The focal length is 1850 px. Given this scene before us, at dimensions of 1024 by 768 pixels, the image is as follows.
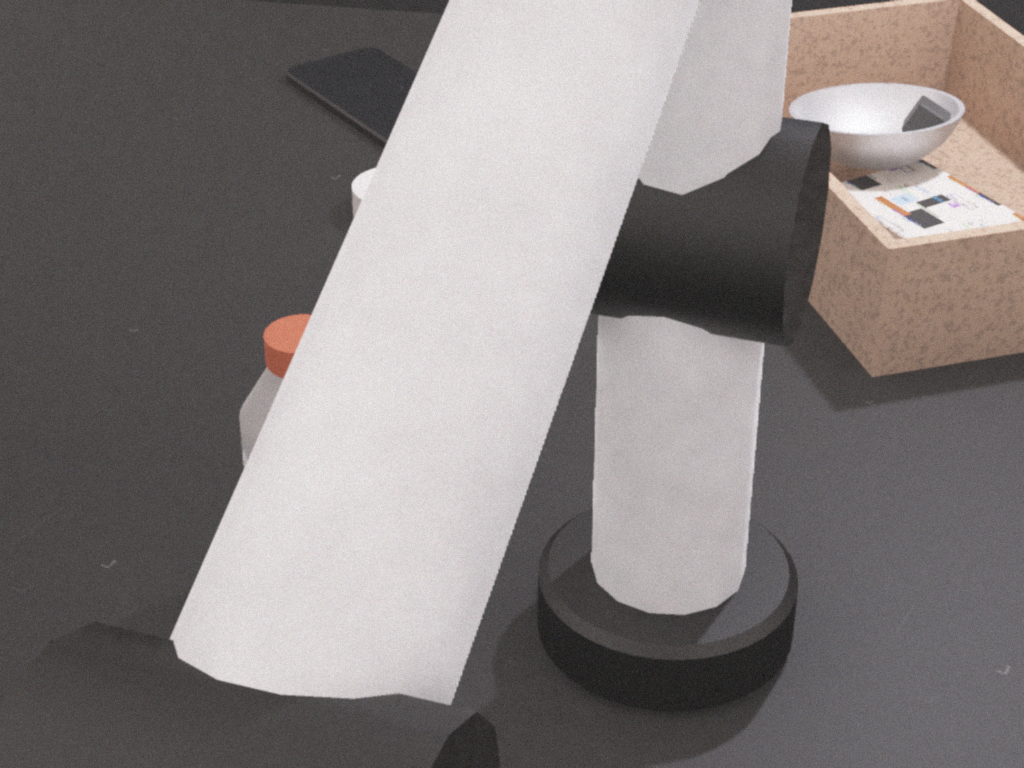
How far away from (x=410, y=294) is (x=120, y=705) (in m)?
0.11

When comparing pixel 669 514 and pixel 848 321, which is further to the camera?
pixel 848 321

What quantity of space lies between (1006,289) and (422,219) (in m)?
0.58

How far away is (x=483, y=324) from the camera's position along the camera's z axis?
0.42 meters

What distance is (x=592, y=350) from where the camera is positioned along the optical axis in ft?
3.19

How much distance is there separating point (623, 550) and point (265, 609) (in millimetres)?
360

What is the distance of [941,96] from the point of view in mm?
1109

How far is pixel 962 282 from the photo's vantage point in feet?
3.06

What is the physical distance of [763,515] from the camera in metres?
0.85

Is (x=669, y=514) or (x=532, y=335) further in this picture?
(x=669, y=514)

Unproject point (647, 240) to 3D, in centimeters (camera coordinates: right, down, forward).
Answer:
(4.7, -5.0, 64.2)

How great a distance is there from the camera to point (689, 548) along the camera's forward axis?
0.72m

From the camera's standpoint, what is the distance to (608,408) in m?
0.70

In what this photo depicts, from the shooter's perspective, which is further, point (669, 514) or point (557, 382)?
point (669, 514)

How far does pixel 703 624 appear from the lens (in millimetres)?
734

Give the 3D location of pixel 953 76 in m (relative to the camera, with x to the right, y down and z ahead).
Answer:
(0.290, -0.202, 1.214)

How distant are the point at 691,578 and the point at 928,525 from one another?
0.17m
